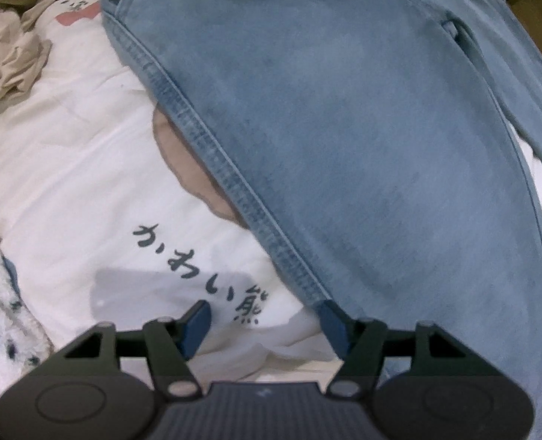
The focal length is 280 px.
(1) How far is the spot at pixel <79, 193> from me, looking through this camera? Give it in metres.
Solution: Around 0.15 metres.
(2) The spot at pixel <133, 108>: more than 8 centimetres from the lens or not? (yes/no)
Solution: Yes.
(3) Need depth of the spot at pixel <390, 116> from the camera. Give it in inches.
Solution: Around 7 inches.
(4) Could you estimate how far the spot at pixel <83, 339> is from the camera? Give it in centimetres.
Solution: Around 7 centimetres.
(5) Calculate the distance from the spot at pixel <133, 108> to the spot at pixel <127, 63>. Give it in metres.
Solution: Around 0.04 metres.
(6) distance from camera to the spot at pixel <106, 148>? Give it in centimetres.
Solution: Around 15 centimetres.
